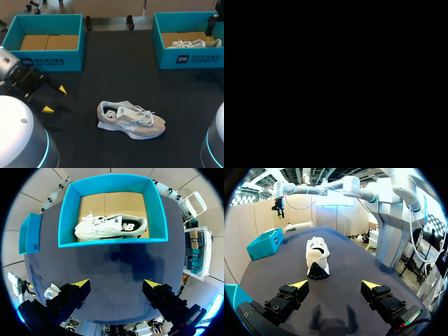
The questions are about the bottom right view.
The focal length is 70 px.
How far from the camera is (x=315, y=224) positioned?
2.215 meters

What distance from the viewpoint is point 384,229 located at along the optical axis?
58.1 centimetres

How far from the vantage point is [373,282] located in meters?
0.264

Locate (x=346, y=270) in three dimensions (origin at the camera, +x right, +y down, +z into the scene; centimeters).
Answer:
(5.3, 7.7, 32.9)

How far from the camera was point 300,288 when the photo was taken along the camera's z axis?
0.274 feet

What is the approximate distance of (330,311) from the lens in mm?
174

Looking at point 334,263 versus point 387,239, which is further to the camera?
point 387,239

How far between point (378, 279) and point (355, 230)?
8.825 feet

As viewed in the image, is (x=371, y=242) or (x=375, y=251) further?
(x=371, y=242)

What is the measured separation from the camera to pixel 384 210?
1.254ft

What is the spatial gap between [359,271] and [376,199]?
0.623m

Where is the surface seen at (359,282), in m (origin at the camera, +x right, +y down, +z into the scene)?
(0.098, 0.117, 0.269)

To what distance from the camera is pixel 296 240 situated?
629 millimetres

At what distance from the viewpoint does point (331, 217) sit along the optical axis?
218.5cm

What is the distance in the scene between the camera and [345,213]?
2.220 m

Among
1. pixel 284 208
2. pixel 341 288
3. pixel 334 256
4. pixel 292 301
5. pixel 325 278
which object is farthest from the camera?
pixel 284 208

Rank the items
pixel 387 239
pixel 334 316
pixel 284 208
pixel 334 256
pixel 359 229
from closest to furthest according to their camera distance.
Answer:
pixel 334 316 < pixel 334 256 < pixel 387 239 < pixel 284 208 < pixel 359 229

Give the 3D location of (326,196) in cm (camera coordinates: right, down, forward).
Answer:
(-23.0, -151.5, 153.9)

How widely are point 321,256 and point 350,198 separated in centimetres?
205.1

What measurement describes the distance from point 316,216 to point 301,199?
2.583 ft

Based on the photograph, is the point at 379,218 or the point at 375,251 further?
the point at 375,251

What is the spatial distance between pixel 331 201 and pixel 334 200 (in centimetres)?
7.2

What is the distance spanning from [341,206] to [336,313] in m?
2.565
